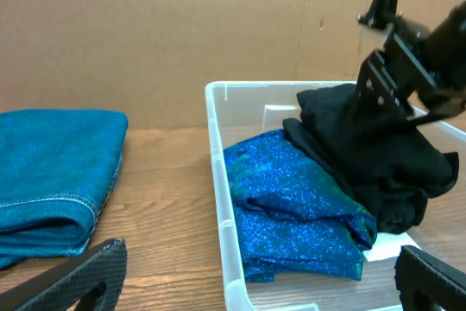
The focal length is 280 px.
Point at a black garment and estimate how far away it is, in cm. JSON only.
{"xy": [392, 172], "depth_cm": 29.8}
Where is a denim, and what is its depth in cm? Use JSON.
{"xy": [53, 156], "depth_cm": 36.8}
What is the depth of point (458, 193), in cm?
31.9
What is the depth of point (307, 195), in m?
0.29
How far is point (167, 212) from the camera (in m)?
0.36
